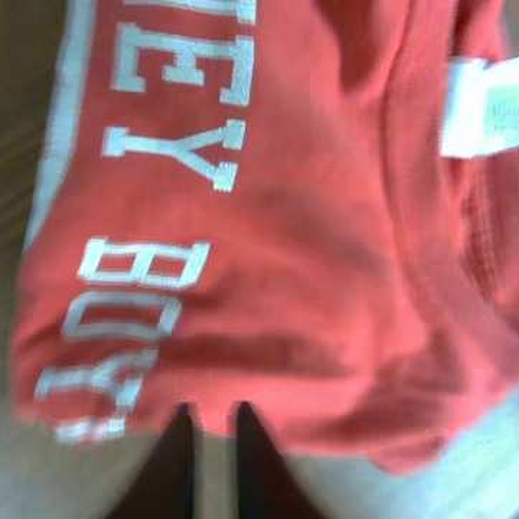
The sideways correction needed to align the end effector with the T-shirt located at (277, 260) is 2 centimeters right.
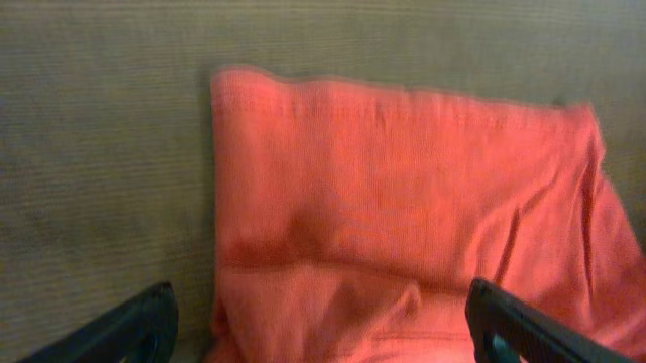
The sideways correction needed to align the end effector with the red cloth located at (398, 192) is 3 centimeters right.
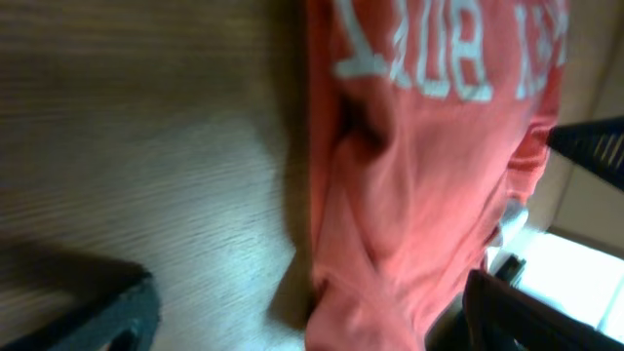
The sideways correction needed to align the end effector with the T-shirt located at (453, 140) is 7 centimeters right.
